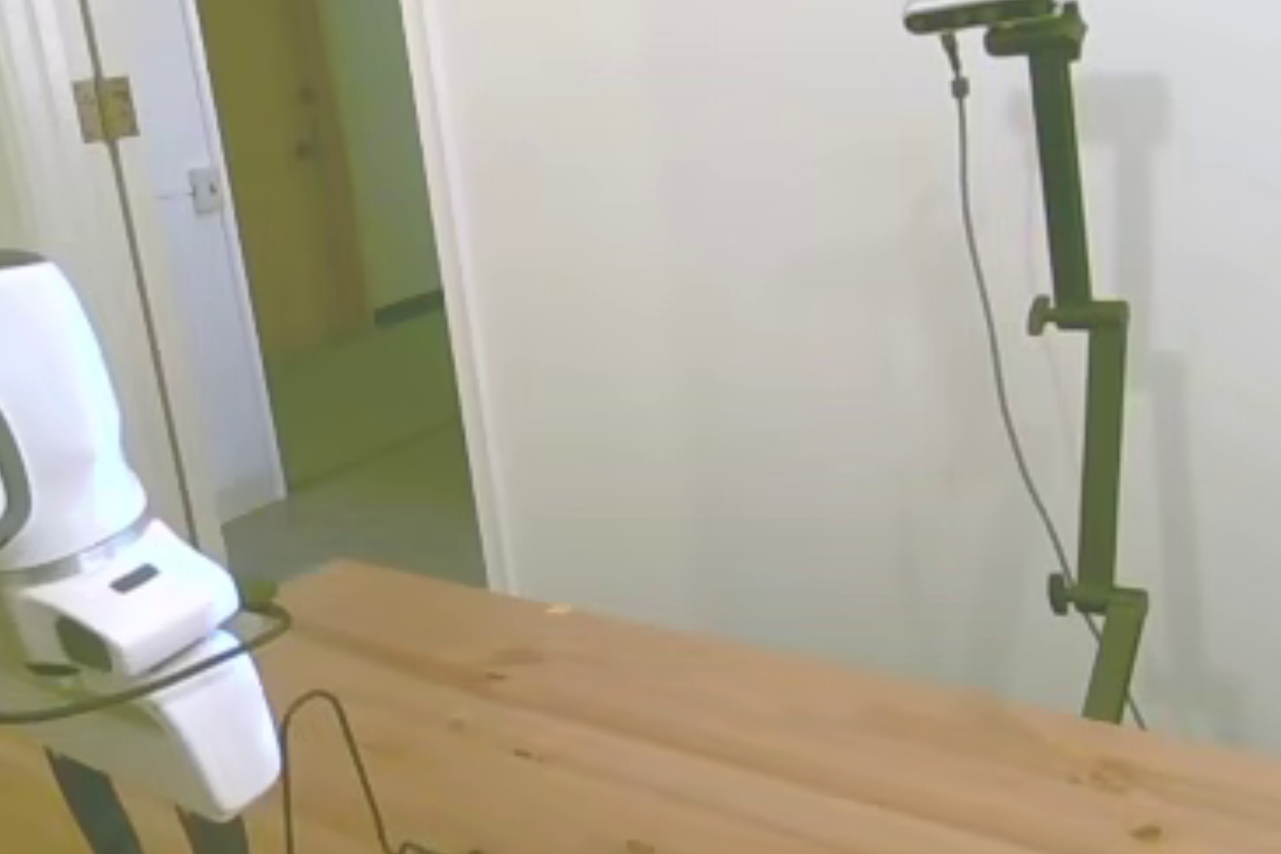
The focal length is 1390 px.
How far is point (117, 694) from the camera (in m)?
0.633
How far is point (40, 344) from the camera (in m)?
0.580
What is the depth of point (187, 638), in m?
0.594
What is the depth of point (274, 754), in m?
0.621
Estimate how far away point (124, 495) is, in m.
0.621
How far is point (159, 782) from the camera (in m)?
0.634
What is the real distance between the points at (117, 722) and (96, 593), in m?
0.075
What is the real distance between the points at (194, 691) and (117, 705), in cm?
6.6
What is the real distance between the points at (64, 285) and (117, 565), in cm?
12.5
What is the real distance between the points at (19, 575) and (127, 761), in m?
0.108
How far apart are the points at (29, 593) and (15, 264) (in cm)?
14.2
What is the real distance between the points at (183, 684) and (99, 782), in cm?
16.3
